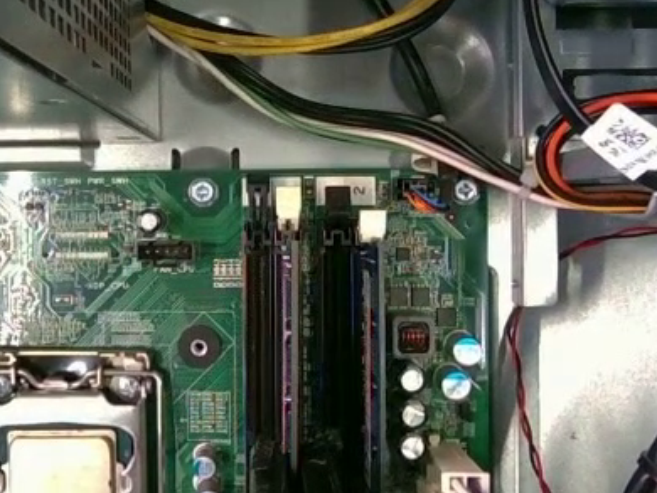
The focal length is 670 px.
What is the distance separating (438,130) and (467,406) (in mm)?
75

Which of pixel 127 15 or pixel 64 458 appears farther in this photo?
pixel 64 458

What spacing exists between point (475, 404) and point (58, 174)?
132 mm

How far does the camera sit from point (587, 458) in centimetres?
21.2

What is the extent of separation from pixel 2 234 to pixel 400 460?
0.410 ft

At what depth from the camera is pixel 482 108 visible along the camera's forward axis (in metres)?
0.198

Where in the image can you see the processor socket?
(59, 487)

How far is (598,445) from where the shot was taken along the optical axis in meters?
0.212

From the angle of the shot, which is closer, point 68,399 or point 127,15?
point 127,15

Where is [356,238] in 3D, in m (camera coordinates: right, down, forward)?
(0.007, -0.002, 0.170)

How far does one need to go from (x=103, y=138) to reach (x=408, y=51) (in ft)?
0.296

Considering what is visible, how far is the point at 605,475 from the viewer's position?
21.3cm

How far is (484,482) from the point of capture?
17.1 centimetres

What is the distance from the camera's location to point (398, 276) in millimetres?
188

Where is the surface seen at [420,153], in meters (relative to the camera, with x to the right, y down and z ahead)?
(0.024, -0.025, 0.183)

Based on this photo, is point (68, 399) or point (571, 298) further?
point (571, 298)

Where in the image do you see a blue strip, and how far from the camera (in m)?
(357, 281), 0.166 m

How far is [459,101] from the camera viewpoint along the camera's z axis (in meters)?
0.198

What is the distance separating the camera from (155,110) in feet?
0.591
